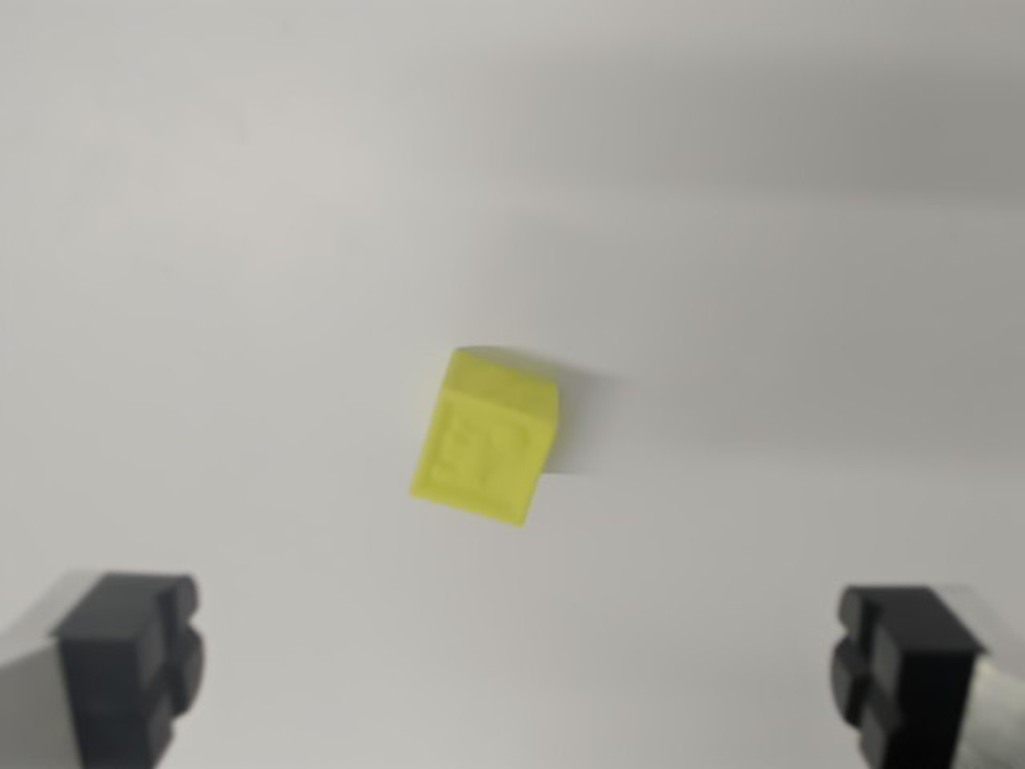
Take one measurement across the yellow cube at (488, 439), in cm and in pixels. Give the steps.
Real size ~ 5.2 cm
Opposite edges: (432, 421), (547, 458)
Apparent size = sqrt((547 - 432)**2 + (458 - 421)**2) = 121 px
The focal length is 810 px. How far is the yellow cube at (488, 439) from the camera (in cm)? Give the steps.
Distance = focal length * real size / apparent size = 810 * 5.2 / 121 = 34.8 cm
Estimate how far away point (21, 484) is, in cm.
42.9
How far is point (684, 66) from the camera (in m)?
0.35
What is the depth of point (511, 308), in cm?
38.8
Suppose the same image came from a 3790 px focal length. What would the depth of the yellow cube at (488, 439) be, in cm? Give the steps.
Distance = focal length * real size / apparent size = 3790 * 5.2 / 121 = 162.9 cm
